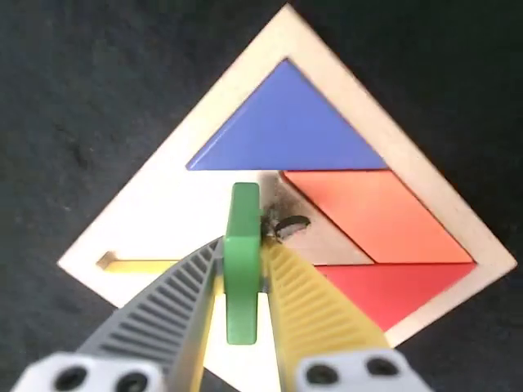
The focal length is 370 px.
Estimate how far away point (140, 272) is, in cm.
14.1
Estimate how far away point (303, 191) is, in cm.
12.8
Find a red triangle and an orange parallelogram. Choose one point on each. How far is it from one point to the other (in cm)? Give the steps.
Red triangle: pixel (392, 286), depth ≈ 14.1 cm
Orange parallelogram: pixel (368, 216), depth ≈ 13.1 cm
Difference across the image ≈ 3.0 cm
Depth difference = 14.1 − 13.1 = 1.0 cm
Distance = √(difference across the image² + depth difference²) = √(3.0² + 1.0²) = 3.2 cm
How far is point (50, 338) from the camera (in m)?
0.158
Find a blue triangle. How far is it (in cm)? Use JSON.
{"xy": [286, 126], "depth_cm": 11.9}
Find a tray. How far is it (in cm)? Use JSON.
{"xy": [147, 237], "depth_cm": 13.7}
